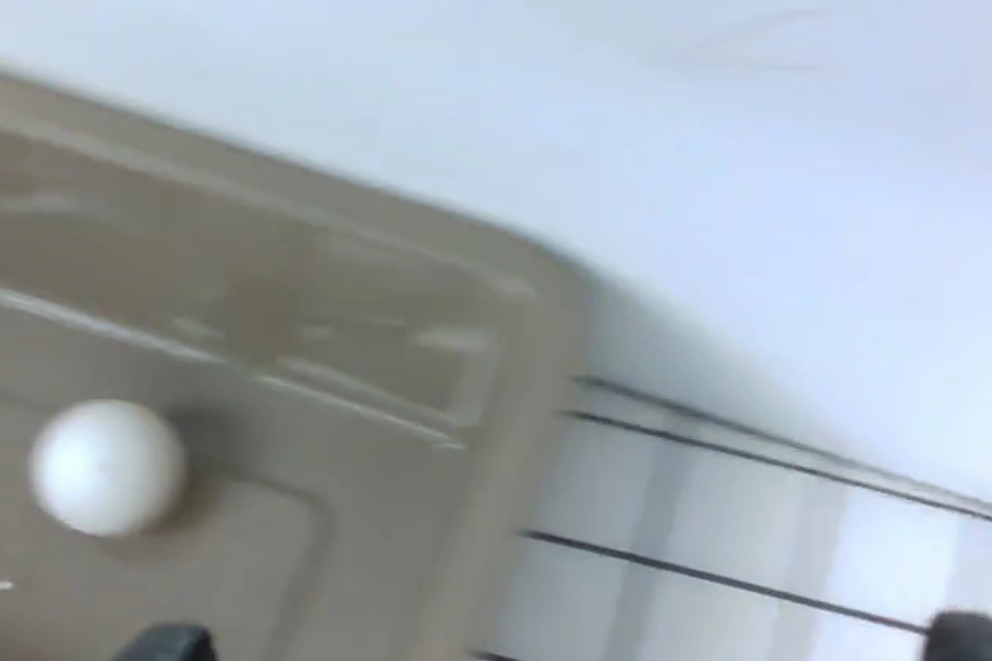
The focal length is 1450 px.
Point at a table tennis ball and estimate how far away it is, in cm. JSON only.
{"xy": [106, 447], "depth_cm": 38.0}
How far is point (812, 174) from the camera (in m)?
0.293
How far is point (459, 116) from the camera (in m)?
0.324
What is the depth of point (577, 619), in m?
0.393
